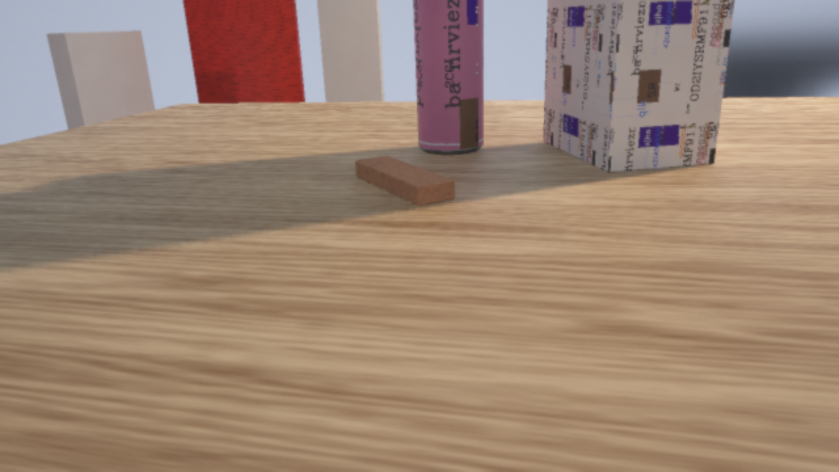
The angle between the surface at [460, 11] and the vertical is 0°.
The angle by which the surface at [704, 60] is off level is 90°.
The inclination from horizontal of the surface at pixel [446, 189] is 89°.
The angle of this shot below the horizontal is 19°.
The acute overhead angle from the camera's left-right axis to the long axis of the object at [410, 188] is 61°.
